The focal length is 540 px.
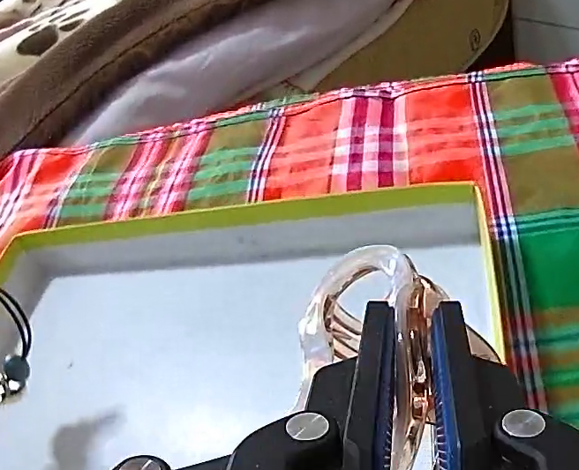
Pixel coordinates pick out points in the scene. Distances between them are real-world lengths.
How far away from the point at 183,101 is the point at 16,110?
0.193m

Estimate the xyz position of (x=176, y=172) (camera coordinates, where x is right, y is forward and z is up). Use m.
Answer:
(-0.075, 0.354, 0.040)

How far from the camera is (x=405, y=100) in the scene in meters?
0.326

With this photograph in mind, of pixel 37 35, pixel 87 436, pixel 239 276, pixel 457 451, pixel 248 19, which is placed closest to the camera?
pixel 457 451

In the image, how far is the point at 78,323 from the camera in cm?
29.0

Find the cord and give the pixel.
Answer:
[10, 331]

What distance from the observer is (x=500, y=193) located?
257 mm

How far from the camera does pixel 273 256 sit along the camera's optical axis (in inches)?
10.82

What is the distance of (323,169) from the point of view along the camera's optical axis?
11.91 inches

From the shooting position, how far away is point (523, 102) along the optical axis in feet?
0.967

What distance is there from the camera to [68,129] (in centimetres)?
53.7

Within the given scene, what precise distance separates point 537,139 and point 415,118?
0.248 feet

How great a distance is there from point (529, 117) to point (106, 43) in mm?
470

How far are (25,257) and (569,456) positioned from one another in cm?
33.1

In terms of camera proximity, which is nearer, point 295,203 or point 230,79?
point 295,203

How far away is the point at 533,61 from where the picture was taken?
2.725 ft

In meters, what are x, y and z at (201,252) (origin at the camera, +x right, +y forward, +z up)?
(-0.047, 0.286, -0.010)

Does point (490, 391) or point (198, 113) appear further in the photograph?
point (198, 113)
